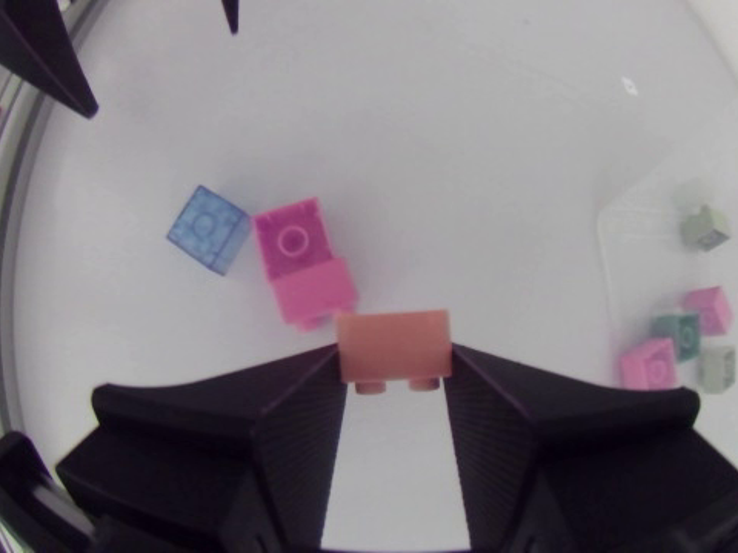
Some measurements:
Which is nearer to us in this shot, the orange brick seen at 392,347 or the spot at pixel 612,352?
The orange brick seen at 392,347.

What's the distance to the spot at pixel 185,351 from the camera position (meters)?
0.159 m.

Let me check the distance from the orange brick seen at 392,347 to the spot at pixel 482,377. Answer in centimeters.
2.8 cm.

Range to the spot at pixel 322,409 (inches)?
3.0 in.

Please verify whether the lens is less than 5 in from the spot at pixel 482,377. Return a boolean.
True

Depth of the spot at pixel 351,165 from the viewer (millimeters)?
178 mm.

